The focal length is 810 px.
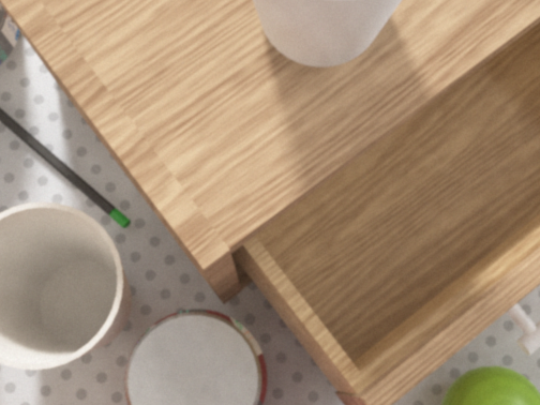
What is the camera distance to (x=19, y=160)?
579 millimetres

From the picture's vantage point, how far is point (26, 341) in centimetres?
49.6

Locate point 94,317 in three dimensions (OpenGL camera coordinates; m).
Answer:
(-0.118, -0.078, -0.551)

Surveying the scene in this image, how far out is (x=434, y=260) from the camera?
1.791 ft

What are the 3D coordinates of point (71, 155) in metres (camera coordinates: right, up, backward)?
(-0.141, 0.033, -0.580)

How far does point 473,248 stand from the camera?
21.57 inches

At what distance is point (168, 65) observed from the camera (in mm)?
399

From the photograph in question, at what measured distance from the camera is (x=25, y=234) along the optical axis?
485mm

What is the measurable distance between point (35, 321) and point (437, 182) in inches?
11.26

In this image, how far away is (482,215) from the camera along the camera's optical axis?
553mm

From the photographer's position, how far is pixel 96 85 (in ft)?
1.30
